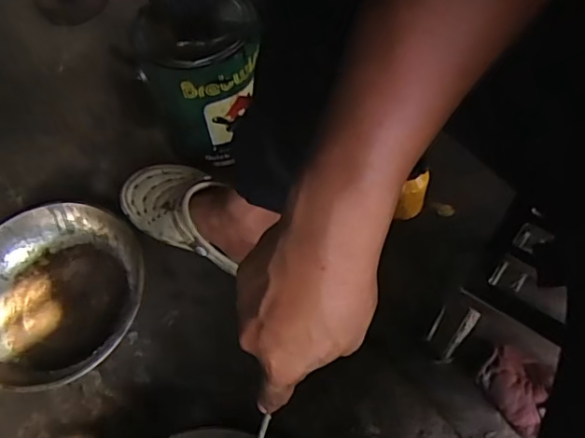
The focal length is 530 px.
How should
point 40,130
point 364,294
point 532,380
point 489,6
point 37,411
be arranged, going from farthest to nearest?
point 40,130
point 37,411
point 532,380
point 364,294
point 489,6

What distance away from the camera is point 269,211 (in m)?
0.61

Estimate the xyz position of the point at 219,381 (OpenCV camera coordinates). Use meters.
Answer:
(-0.092, 0.205, 0.666)

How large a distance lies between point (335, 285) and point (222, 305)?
0.47 m

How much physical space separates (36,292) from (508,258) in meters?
0.63

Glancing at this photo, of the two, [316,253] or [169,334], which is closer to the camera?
[316,253]

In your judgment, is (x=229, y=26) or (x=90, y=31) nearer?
(x=229, y=26)

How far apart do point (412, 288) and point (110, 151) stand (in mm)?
546

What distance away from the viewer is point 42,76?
3.340 feet

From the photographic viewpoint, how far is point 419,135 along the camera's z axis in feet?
0.86

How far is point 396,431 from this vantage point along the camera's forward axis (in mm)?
607

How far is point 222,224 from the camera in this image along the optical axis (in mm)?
642

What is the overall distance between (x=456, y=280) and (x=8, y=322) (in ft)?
2.00

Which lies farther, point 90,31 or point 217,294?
point 90,31

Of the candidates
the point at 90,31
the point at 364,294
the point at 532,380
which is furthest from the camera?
the point at 90,31

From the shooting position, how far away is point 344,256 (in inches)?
10.67

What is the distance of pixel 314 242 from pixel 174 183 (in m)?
0.53

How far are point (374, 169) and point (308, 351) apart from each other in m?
0.11

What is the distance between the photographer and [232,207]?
2.048 ft

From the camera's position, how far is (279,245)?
0.29 meters

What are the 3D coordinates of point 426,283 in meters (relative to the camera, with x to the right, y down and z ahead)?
(0.176, 0.085, 0.701)

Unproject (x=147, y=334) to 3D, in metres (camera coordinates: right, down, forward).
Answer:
(-0.192, 0.153, 0.700)

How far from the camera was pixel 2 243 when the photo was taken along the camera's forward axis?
75.8cm
